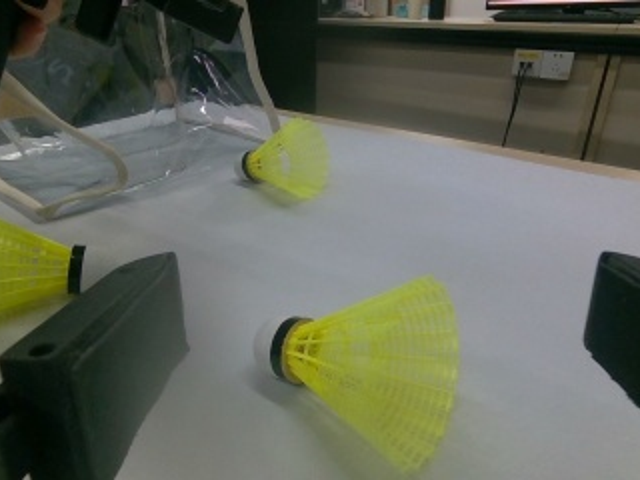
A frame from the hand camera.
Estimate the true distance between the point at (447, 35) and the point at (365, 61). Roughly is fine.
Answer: 36 cm
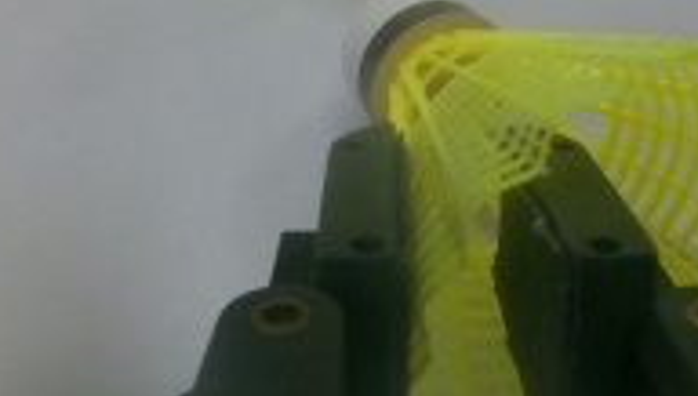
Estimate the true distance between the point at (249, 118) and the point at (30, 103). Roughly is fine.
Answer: 5 cm
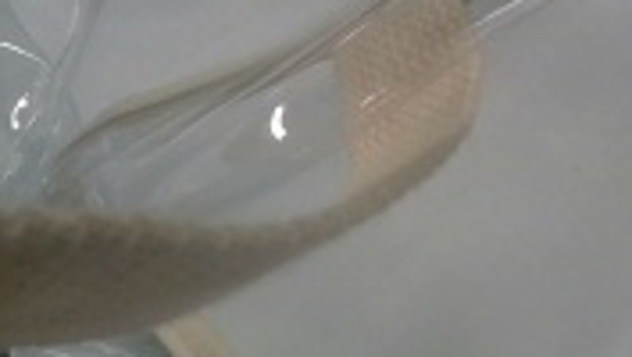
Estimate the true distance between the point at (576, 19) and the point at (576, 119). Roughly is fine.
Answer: 8 cm
